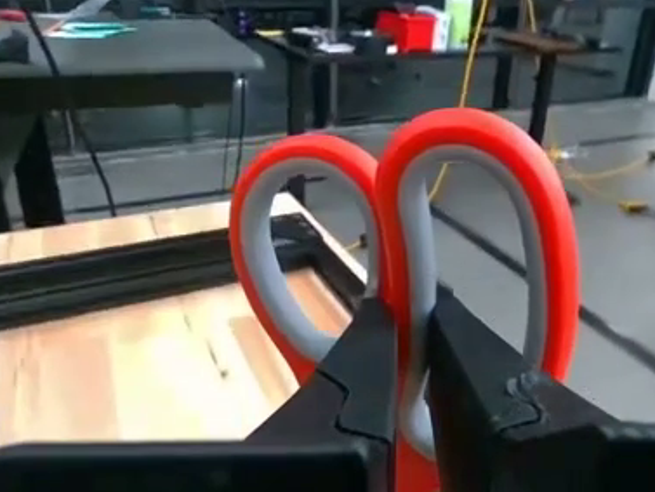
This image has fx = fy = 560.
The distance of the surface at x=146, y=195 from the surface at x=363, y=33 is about 1393mm.
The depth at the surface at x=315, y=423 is 62mm.
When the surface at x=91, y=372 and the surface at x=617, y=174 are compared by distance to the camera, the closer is the surface at x=91, y=372.
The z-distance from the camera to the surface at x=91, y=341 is 432mm.
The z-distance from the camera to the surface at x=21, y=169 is 1179mm.
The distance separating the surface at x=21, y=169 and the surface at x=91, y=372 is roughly 940mm.
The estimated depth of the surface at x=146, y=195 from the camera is 2892mm.
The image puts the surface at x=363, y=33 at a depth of 2204mm.
